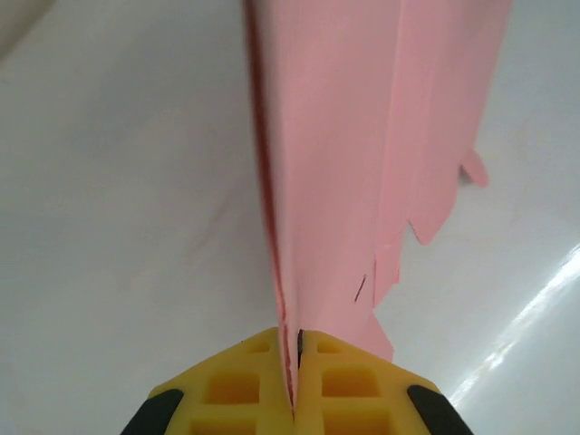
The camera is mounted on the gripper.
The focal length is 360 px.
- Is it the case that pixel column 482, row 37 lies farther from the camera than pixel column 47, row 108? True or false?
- False.
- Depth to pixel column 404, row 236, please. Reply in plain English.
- The distance from the camera to pixel column 404, row 236 comes out to 0.312m.
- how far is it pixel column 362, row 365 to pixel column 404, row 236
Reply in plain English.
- From pixel column 362, row 365 to pixel column 404, row 236 it is 0.255m.
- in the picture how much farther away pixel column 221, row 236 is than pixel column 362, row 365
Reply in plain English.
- The depth gap between pixel column 362, row 365 and the farther pixel column 221, row 236 is 0.260m.
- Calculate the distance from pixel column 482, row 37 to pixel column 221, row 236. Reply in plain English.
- Pixel column 221, row 236 lies at a distance from pixel column 482, row 37 of about 0.288m.
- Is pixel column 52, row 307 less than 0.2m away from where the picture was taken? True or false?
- False.
